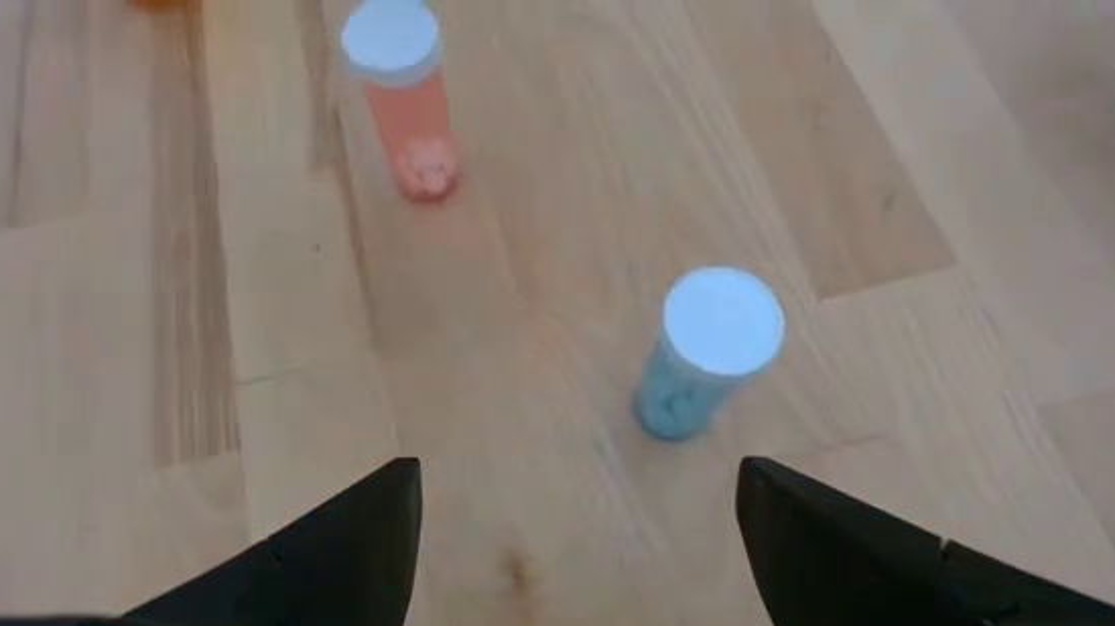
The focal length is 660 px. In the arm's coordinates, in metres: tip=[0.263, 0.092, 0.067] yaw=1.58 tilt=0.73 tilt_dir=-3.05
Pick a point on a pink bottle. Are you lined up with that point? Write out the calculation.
Pink bottle: pixel (392, 47)
Going straight down, the gripper lands at: (574, 537)
Error right in the image ≈ -0.044 m
Error up in the image ≈ 0.119 m
Image right, in the arm's axes = (cos(yaw), sin(yaw)) = (cos(1.58), sin(1.58)) = (-0.009, 1.000)
Image up, in the arm's axes = (-sin(yaw), cos(yaw)) = (-1.000, -0.009)
Move = error right × image right + error up × image up = -0.044 × (-0.009, 1.000) + 0.119 × (-1.000, -0.009) = (-0.119, -0.045) m
New position = tip + move = (0.263, 0.092) + (-0.119, -0.045) = (0.144, 0.047) m
Length of the move = √((-0.119)² + (-0.045)²) = 0.127 m
Lined up (within 0.02 m)? 0.127 ≥ 0.02, so no
